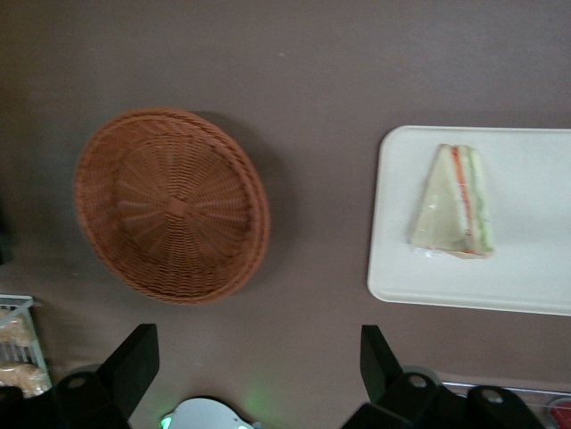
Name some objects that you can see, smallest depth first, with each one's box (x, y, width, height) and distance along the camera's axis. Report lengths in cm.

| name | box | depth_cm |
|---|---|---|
| wrapped sandwich | [411, 145, 81, 113] | 44.1 |
| white tray | [368, 126, 203, 189] | 45.3 |
| brown wicker basket | [75, 108, 194, 196] | 52.4 |
| packaged bread | [0, 361, 51, 37] | 65.3 |
| white wire basket | [0, 294, 51, 91] | 66.8 |

